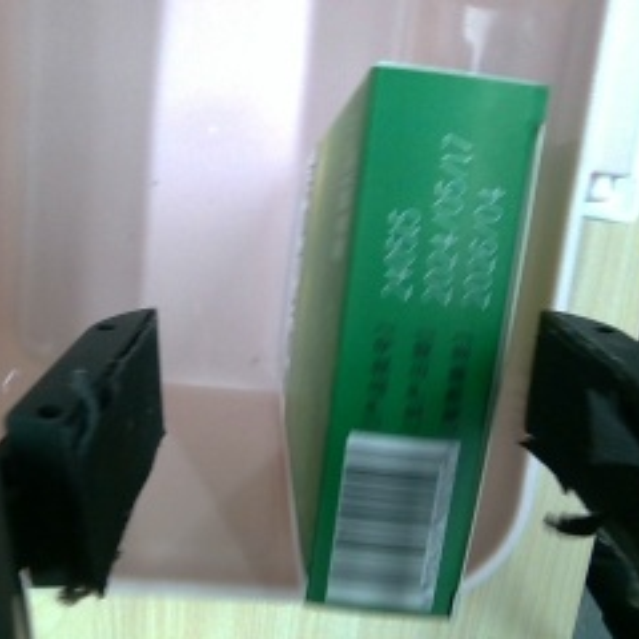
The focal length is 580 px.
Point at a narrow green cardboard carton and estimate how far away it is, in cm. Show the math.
Position in the image: (422, 177)
Edges: (350, 601), (440, 74)
Apparent span = sqrt((440 - 350)^2 + (601 - 74)^2) = 535 px
Physical span: about 8.9 cm
Depth = focal length * physical span / apparent span = 580 * 8.9 / 535 = 9.6 cm
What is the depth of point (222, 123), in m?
0.222
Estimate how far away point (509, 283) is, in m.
0.093
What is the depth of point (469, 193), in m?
0.090
